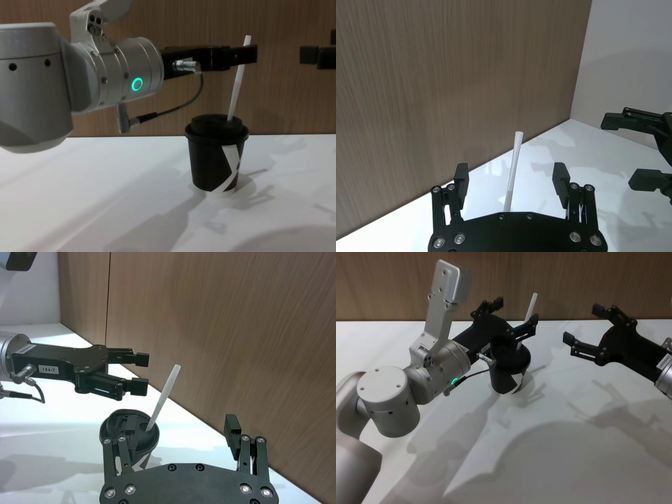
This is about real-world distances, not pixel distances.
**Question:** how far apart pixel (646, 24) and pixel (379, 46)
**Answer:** About 60.4 cm

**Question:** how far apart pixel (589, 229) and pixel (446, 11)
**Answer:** About 33.6 cm

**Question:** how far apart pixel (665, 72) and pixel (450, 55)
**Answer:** About 53.4 cm

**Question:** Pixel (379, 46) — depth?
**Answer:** About 26.9 cm

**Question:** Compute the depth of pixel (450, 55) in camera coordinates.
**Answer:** About 34.6 cm

